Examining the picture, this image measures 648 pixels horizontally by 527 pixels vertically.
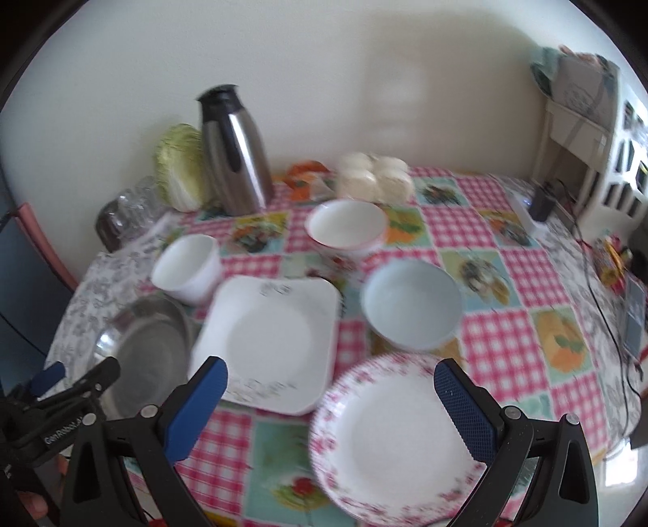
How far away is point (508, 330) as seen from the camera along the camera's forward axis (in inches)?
10.54

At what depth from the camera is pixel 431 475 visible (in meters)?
0.176

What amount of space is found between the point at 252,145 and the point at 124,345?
1.405 feet

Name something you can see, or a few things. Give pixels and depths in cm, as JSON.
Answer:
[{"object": "red-patterned bowl", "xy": [346, 227], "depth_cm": 39.2}, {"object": "square white plate", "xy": [267, 341], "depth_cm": 29.3}, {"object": "floral plate", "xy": [389, 438], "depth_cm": 21.0}, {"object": "pale blue bowl", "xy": [411, 304], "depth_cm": 28.5}, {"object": "pink-checked cloth", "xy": [498, 333], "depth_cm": 26.8}]

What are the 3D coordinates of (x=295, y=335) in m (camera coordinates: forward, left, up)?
(0.295, 0.040, -0.060)

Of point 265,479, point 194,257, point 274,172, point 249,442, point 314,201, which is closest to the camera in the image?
point 265,479

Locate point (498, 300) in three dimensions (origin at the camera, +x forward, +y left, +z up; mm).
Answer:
(298, -245, -21)

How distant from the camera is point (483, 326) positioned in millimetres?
278

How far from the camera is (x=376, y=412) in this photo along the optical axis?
0.229 m

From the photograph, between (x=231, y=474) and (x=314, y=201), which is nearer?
(x=231, y=474)

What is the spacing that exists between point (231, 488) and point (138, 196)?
0.642m

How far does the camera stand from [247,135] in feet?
1.259

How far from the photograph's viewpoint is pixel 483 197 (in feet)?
1.517

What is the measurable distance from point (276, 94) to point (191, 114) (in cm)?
23.0

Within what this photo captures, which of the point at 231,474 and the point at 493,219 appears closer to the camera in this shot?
the point at 231,474

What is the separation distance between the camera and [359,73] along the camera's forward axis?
40.9 centimetres

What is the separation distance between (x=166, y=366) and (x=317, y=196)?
397 mm

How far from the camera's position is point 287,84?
43.0 centimetres
